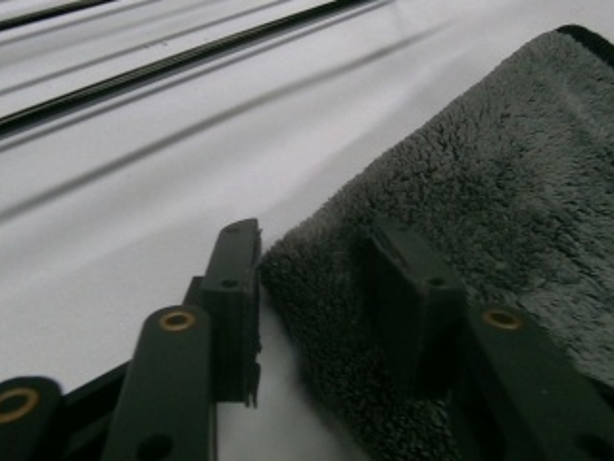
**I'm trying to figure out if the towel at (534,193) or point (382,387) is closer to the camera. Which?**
Point (382,387)

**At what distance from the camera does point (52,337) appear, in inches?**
Approx. 3.7 inches

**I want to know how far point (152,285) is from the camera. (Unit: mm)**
Approx. 105 millimeters

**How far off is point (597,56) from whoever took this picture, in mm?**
Approx. 129 millimeters

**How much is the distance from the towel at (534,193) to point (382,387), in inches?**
Approx. 2.4 inches

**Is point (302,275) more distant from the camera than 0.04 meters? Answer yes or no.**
Yes

